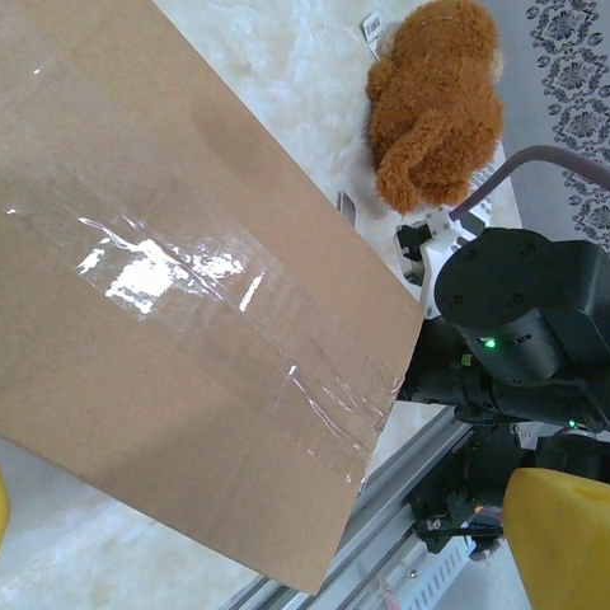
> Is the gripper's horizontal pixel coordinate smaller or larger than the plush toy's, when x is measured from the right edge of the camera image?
Larger
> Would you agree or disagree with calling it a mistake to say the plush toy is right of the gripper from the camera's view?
Disagree
